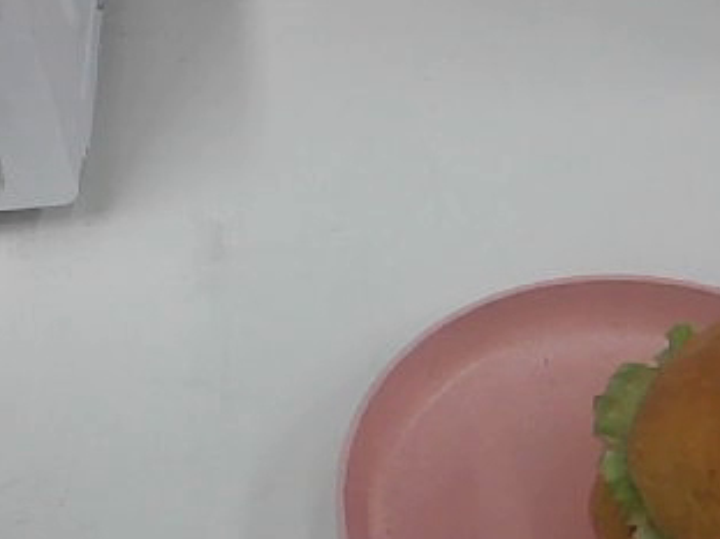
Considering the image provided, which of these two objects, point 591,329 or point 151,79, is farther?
point 151,79

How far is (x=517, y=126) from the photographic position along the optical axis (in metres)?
0.568

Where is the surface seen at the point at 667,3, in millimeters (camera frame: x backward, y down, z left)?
(-635, -142, -164)

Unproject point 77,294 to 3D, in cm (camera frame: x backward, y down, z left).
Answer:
(-50.2, 1.1, 12.3)

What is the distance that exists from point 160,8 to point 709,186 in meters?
0.313

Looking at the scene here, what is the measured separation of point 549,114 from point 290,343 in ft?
0.617

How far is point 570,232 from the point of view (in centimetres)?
51.5

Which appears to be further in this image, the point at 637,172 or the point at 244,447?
the point at 637,172

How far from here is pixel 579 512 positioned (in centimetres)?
41.0

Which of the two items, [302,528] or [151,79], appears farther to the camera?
[151,79]

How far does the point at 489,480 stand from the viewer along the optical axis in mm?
421

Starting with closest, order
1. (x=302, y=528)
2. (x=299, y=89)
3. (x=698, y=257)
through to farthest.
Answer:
(x=302, y=528)
(x=698, y=257)
(x=299, y=89)

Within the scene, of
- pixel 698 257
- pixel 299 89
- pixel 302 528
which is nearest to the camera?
pixel 302 528

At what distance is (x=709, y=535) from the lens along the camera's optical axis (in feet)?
1.073

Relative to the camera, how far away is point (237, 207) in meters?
0.537

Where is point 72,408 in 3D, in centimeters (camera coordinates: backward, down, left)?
(-45.8, 5.6, 11.5)

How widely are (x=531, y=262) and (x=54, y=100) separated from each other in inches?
8.34

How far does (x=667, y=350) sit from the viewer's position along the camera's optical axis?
0.378 metres

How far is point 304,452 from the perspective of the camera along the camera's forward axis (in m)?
0.437

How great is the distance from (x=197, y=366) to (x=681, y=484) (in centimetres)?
21.2

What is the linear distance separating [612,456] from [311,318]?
0.161m

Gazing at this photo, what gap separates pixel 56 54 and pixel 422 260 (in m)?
0.177

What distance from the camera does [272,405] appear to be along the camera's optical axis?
45.4cm
